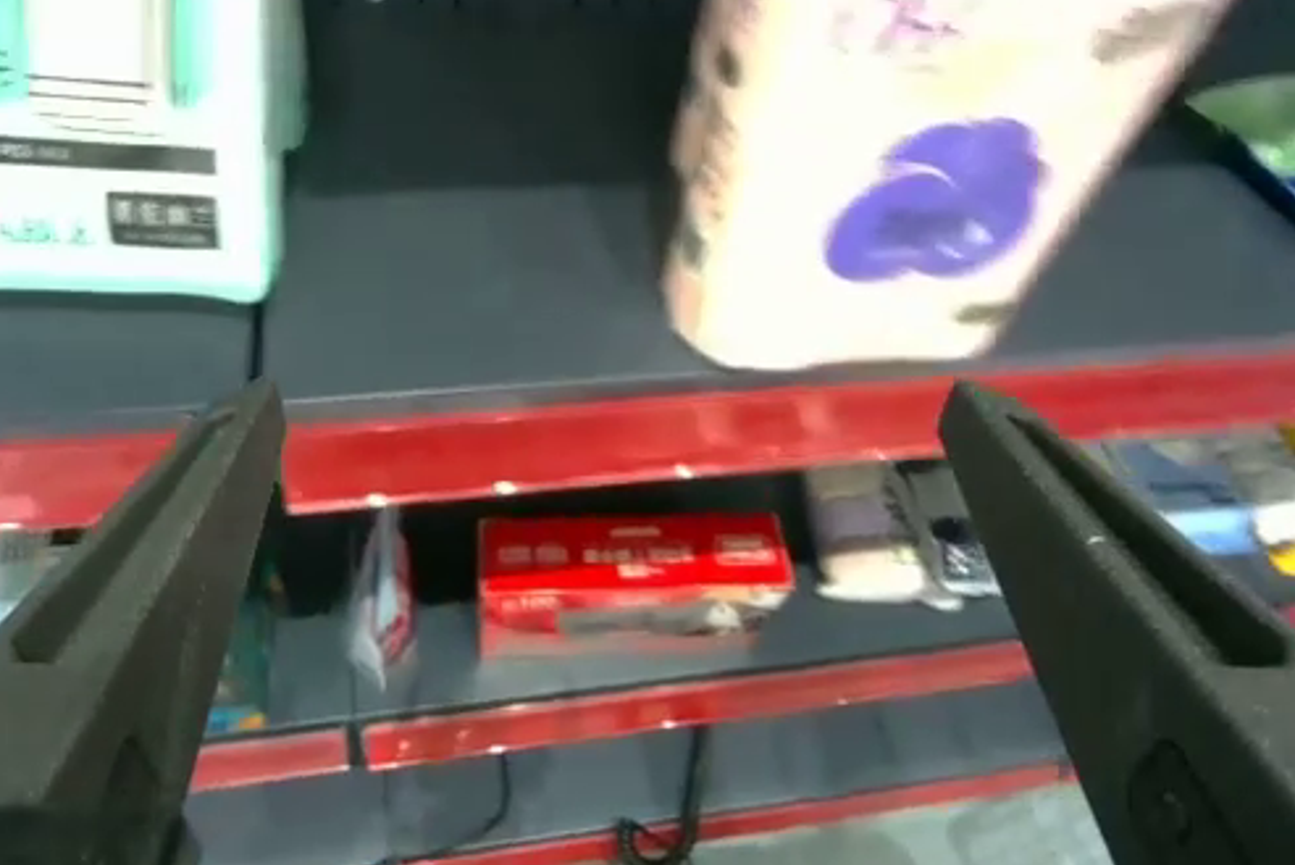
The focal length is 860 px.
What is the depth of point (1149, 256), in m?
0.439
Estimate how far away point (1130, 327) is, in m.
0.403
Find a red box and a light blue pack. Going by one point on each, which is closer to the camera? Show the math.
Red box: at (592, 582), depth: about 63.4 cm
Light blue pack: at (43, 101), depth: about 33.5 cm
Compare the depths: 33.5 < 63.4
Closer: light blue pack
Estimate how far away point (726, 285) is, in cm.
35.0
